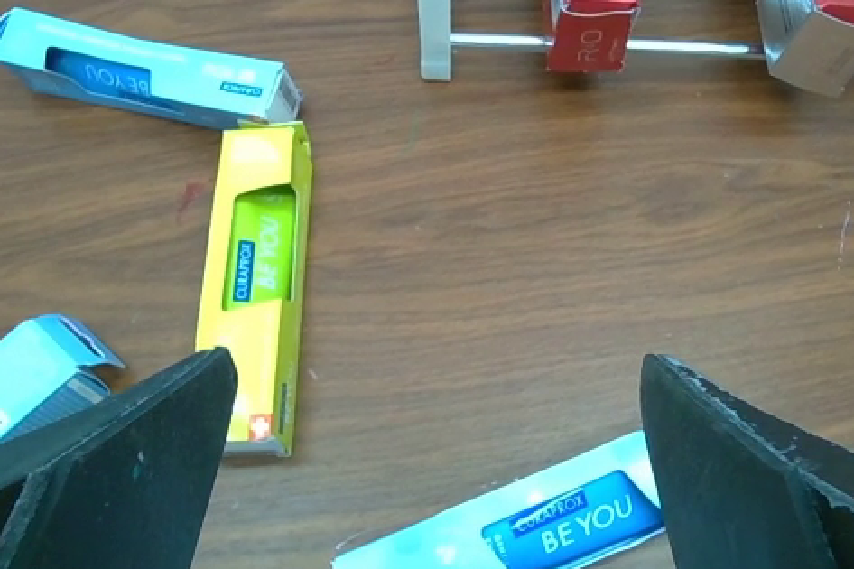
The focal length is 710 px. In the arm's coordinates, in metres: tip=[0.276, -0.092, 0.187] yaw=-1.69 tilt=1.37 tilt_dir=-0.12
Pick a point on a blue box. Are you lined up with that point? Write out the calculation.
Blue box: at (520, 537)
Where the gripper would land if lowered straight down: (452, 506)
Gap right in the picture ≈ 0.026 m
Gap up in the picture ≈ -0.011 m
Picture right, in the arm's axes = (cos(yaw), sin(yaw)) = (cos(-1.69), sin(-1.69)) = (-0.119, -0.993)
Picture up, in the arm's axes = (-sin(yaw), cos(yaw)) = (0.993, -0.119)
Move = gap right × picture right + gap up × picture up = 0.026 × (-0.119, -0.993) + (-0.011) × (0.993, -0.119) = (-0.014, -0.025) m
New position = tip + move = (0.276, -0.092) + (-0.014, -0.025) = (0.262, -0.117) m
Distance to move = √((-0.014)² + (-0.025)²) = 0.029 m
Lined up (within 0.02 m)? 0.029 ≥ 0.02, so no
